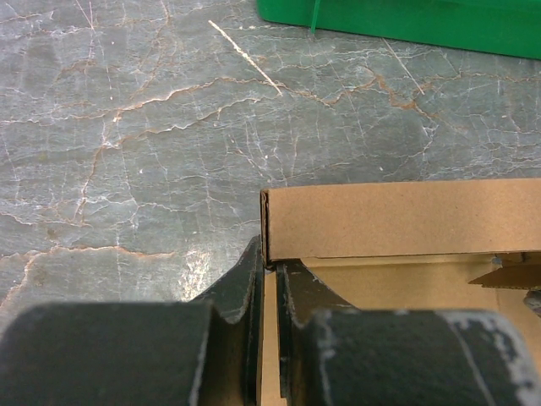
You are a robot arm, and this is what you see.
Query: Depth of the surface at x=71, y=89 from the viewer in centimetres?
Result: Looks like 20.3 cm.
Query: I want to know how far the surface at x=477, y=151 is from the camera. Measure in centimetres.
Result: 20.1 cm or so.
Query: Measure how far the surface at x=477, y=151 and the surface at x=71, y=89 are from each other. Measure in centimetres.
Result: It comes to 25.3 cm.
Query: dist the surface at x=40, y=60 to the surface at x=387, y=84 in centimetres?
Result: My estimate is 21.8 cm.
Query: Compute the depth of the surface at x=418, y=177 in camera coordinates. Measure in centimetres.
Result: It's 19.8 cm away.
